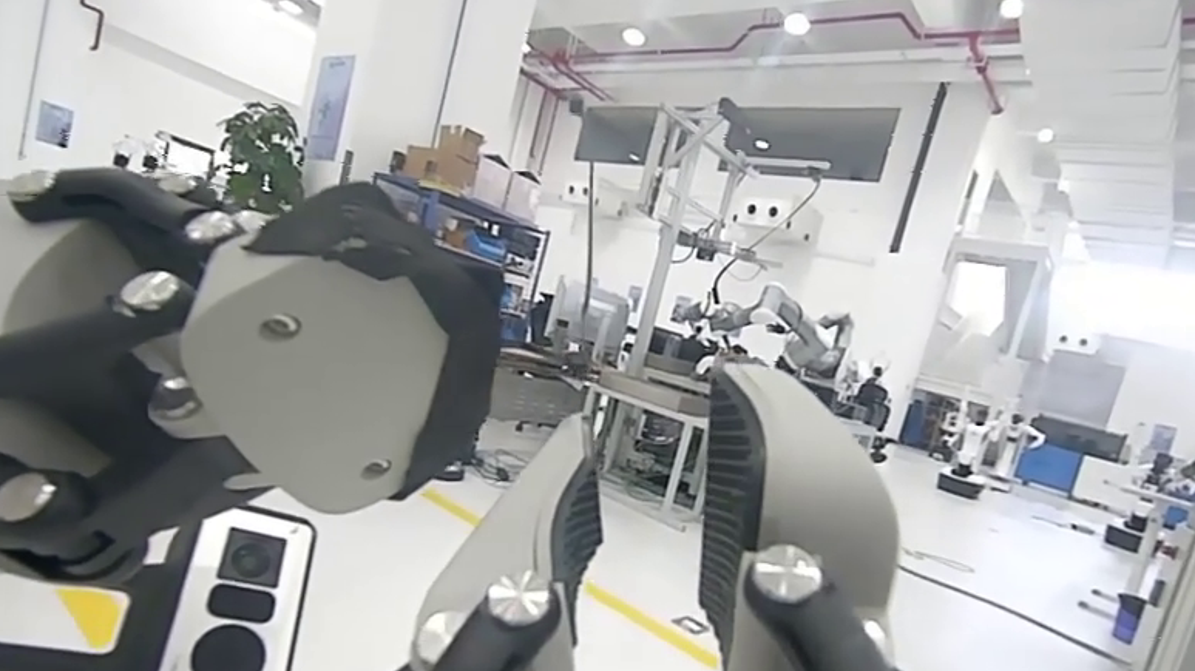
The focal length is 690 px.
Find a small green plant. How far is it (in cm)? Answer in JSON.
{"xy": [260, 144], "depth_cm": 477.8}
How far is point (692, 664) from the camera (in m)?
2.337
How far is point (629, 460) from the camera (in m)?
4.639
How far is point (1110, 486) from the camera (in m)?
6.601
